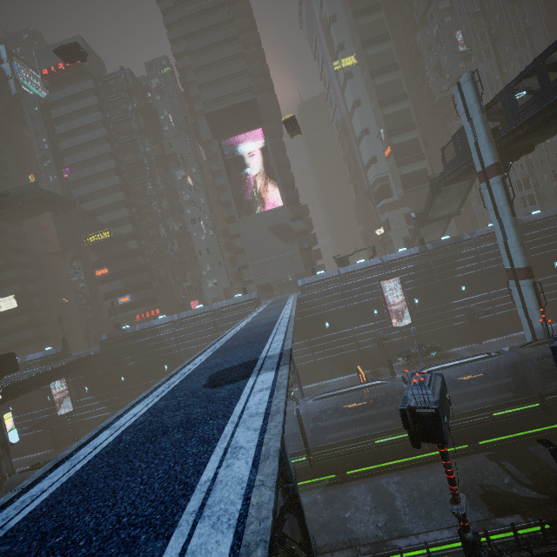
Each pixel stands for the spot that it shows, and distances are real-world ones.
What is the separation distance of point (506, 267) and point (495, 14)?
56.1 metres

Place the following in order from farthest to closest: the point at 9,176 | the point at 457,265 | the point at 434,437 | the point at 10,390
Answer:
the point at 9,176, the point at 457,265, the point at 10,390, the point at 434,437

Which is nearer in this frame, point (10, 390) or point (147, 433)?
point (147, 433)

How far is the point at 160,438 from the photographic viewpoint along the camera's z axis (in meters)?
5.42

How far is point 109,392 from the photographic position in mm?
39938

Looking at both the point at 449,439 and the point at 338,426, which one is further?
the point at 338,426

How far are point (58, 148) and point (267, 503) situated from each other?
71566mm

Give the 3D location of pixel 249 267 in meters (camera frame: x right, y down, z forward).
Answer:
(-5.17, -1.93, 49.34)

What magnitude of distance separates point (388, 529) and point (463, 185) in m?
36.9

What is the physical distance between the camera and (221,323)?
127ft

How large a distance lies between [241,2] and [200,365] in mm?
70105

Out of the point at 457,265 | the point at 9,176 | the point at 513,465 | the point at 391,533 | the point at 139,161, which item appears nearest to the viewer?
the point at 391,533

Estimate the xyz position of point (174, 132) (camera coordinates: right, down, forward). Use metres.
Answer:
(-19.41, -27.20, 51.97)

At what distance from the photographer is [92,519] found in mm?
3592

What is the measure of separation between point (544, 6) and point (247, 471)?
9928cm

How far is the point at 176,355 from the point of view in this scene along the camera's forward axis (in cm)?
3903

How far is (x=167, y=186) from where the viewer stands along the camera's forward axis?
52000 mm

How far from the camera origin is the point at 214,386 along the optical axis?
25.3 feet

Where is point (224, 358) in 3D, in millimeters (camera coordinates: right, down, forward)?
(-2125, 3161, 11055)

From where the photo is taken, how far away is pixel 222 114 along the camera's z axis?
4731 centimetres

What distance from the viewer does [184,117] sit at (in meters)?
52.5

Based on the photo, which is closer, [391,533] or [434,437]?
[434,437]

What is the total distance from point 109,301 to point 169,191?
22.9 m
